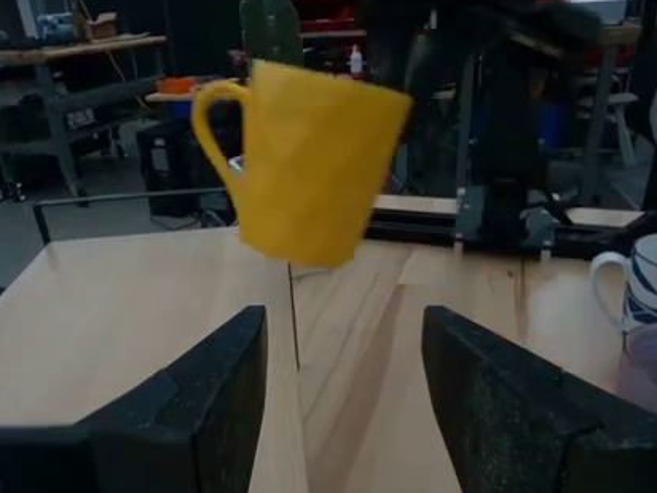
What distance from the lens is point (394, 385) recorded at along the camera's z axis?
0.463 metres

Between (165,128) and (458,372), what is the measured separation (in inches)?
125.29

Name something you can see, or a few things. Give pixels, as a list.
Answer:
- handle (211,112)

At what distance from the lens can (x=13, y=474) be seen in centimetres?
3.3

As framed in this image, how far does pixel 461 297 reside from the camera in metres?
0.589

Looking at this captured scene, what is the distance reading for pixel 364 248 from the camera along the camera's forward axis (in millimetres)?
718

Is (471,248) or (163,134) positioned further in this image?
(163,134)

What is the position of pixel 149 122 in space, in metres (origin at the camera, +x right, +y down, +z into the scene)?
(-1.300, -0.900, 3.674)

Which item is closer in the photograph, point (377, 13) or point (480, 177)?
point (377, 13)

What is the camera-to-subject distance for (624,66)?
2.550m

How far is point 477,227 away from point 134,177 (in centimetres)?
318.9

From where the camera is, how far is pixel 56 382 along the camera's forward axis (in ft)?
0.840

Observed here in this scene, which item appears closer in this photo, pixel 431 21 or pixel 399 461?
pixel 431 21

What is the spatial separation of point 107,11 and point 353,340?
421.6cm

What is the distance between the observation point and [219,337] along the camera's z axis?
8.7cm

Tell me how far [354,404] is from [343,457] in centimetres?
5.8

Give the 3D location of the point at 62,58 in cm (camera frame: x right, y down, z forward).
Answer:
(-178.8, -126.7, 337.4)

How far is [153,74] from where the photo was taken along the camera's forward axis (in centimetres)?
392.7
